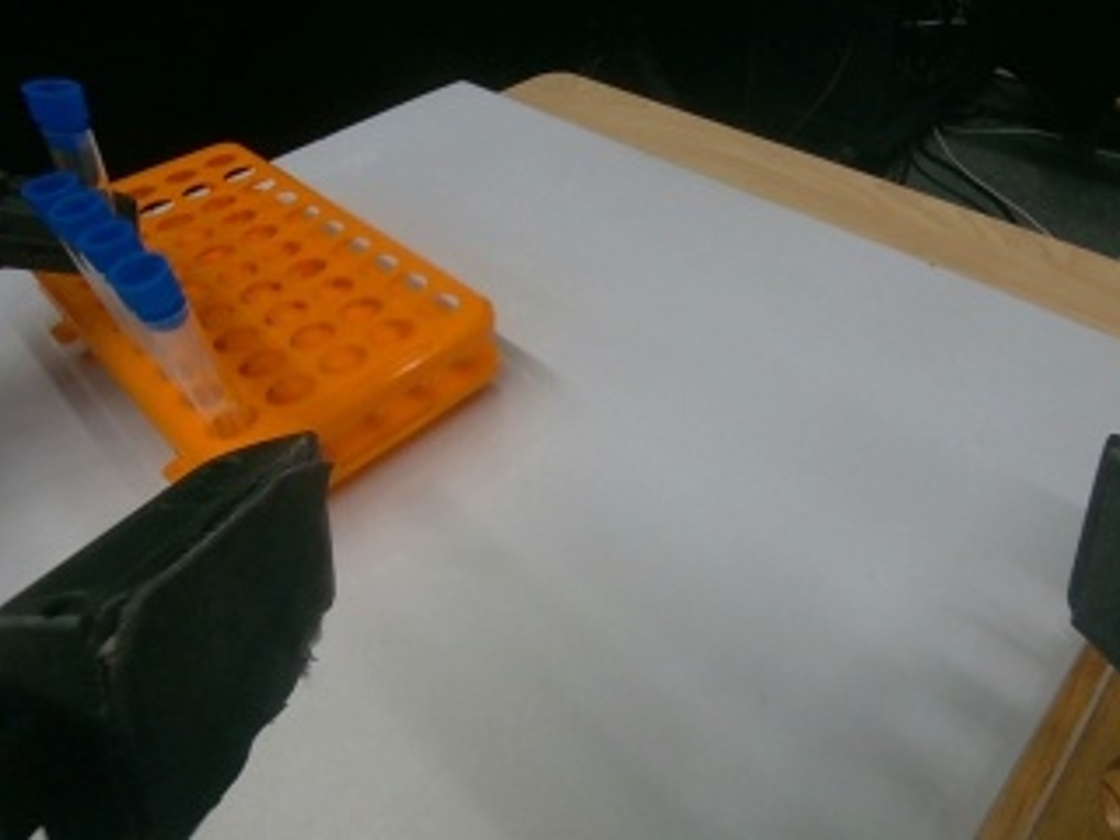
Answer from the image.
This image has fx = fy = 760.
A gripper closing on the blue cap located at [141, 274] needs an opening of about 1.5cm.
